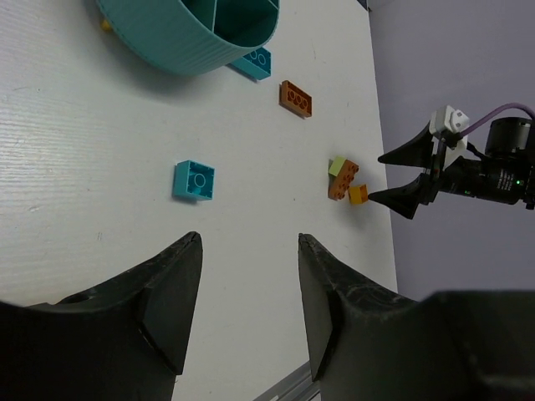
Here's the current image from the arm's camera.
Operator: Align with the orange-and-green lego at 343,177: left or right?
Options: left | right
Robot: right
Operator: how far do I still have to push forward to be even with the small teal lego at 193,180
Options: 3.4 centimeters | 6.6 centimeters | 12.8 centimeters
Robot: 12.8 centimeters
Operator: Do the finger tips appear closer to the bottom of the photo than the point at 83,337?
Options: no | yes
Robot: no
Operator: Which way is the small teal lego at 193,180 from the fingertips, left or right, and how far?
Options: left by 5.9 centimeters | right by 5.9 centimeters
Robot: left by 5.9 centimeters
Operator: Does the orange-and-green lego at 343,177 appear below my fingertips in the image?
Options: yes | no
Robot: no
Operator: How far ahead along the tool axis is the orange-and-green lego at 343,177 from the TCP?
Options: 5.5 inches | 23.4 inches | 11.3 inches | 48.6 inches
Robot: 11.3 inches
